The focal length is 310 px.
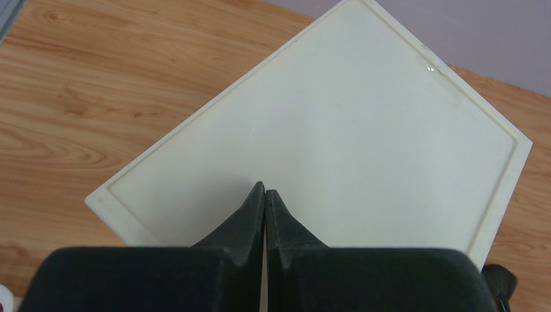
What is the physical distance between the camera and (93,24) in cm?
42.0

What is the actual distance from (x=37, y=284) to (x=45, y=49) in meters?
0.47

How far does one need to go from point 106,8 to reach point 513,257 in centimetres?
71.8

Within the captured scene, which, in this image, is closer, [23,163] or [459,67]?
[23,163]

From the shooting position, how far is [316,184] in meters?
0.16

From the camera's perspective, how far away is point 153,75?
42.0 cm

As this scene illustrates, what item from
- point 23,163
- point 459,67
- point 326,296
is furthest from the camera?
point 459,67

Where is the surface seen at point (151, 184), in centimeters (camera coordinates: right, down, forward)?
(-5.5, 1.2, 13.7)

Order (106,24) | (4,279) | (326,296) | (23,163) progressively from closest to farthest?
(326,296), (4,279), (23,163), (106,24)

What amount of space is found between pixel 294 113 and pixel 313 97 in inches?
0.68

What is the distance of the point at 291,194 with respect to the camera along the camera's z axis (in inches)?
6.15

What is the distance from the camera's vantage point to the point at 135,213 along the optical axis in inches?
5.12

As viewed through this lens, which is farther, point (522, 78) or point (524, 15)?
point (522, 78)

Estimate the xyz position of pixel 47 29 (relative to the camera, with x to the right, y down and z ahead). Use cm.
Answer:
(-29.9, -16.6, 39.8)

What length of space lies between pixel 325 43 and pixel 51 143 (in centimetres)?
33.3

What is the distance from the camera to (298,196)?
0.16m

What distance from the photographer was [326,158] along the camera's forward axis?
6.70 inches

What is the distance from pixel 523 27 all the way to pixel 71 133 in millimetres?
707

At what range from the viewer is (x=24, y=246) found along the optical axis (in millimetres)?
309

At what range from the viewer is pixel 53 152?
348 millimetres

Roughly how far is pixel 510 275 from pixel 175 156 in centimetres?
53.4

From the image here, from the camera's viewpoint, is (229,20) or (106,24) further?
(229,20)

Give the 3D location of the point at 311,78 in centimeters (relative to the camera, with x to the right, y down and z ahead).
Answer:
(2.1, -4.7, 18.6)
